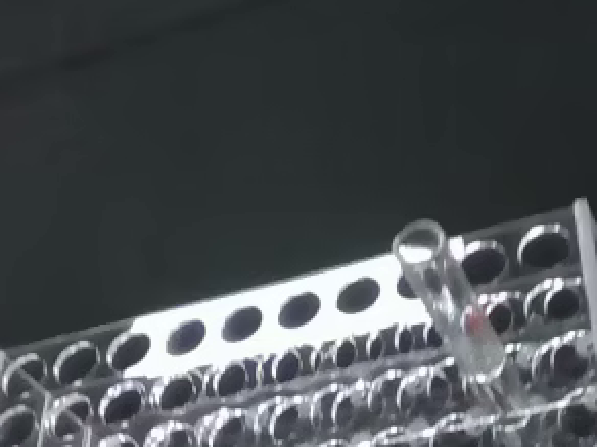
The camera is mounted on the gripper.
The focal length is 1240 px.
* **camera-to-surface at <29, 233> distance (m):** 0.660
* **the surface at <405, 356> depth (m):** 0.448
* **range to the surface at <422, 213> (m):** 0.559
